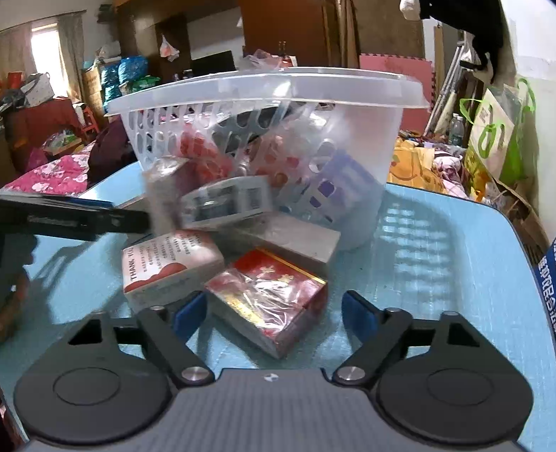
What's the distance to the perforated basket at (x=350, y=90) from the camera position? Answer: 11.3 centimetres
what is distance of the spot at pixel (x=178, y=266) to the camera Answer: 16.1 centimetres
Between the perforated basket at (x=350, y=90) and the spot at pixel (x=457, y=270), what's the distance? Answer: 15.6 centimetres
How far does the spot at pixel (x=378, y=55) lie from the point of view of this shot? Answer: 200.6 centimetres
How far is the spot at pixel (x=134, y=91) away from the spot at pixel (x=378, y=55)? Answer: 260.5 centimetres
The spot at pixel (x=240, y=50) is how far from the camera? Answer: 246.2 centimetres
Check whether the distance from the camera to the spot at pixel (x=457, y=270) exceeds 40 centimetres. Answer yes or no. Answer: no
